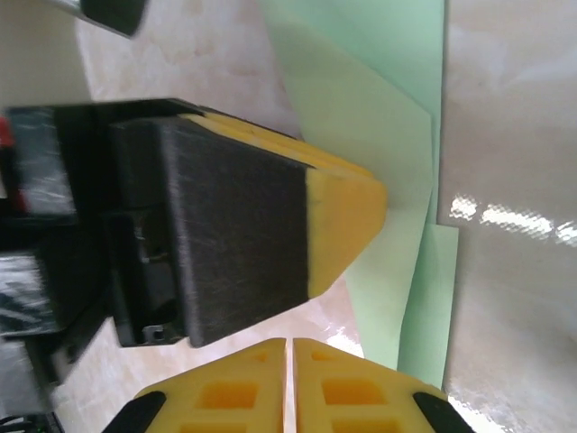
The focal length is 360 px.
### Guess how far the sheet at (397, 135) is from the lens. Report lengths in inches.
4.8 in

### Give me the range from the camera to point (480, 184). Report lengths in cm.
10.6 cm

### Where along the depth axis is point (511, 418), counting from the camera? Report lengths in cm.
10.2 cm

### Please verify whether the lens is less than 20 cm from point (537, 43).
yes

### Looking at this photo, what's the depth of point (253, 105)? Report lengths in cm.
17.0 cm

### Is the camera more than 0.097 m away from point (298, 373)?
no

